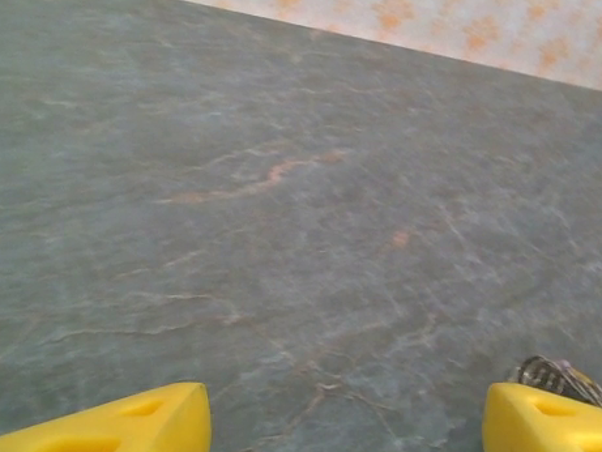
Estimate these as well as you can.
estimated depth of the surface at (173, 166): 38.9 cm
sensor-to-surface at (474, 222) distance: 45.5 cm
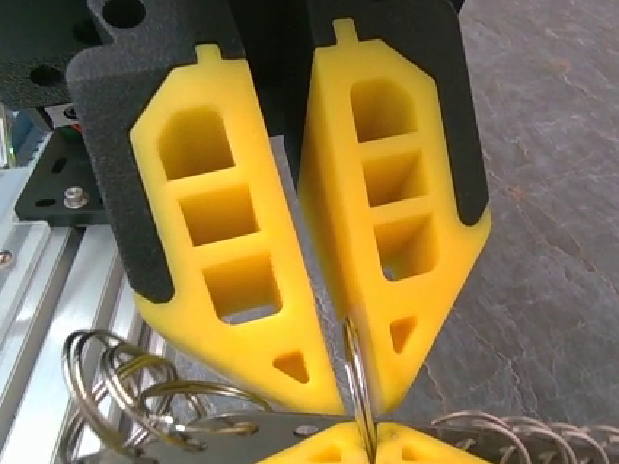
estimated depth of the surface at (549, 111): 39.9 cm
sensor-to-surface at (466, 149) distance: 9.9 cm
